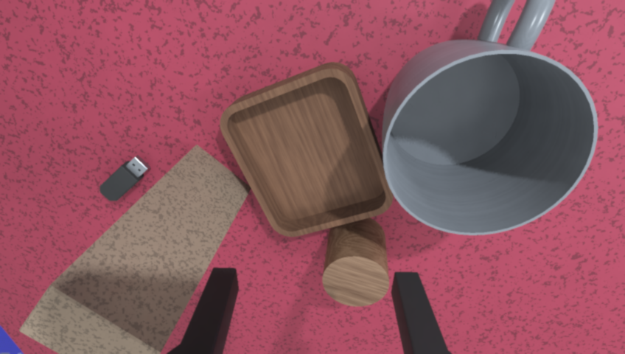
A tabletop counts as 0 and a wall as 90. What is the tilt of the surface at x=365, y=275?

around 0°

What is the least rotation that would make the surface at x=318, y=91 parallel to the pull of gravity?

around 90°

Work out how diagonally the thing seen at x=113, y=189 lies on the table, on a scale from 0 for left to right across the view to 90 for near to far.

around 40°

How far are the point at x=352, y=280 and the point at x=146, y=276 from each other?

around 12.6 centimeters

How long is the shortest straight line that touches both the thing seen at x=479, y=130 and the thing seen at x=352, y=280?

around 5.3 centimeters

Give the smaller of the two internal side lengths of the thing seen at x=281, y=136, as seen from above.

around 7.9 centimeters

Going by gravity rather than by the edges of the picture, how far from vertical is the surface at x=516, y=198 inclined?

around 2°

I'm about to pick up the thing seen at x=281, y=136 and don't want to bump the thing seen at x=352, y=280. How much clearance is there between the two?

around 0.6 centimeters

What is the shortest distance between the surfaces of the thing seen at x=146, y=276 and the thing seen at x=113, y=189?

around 1.6 centimeters

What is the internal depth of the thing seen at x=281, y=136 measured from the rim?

around 1.5 centimeters

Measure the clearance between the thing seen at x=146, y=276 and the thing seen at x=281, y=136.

around 0.9 centimeters

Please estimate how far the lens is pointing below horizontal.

around 61°

